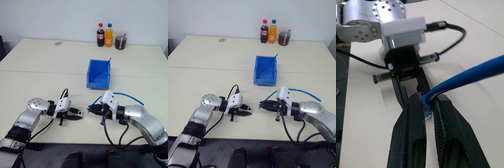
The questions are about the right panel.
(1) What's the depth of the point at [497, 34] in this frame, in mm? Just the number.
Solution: 368
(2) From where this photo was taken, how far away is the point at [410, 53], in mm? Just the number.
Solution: 185
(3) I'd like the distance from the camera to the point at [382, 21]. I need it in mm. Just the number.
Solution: 192
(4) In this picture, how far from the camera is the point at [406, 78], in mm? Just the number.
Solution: 200
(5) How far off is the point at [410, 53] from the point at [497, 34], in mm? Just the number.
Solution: 294
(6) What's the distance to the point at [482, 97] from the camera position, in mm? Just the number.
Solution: 228
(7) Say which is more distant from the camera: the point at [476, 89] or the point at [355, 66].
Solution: point at [355, 66]
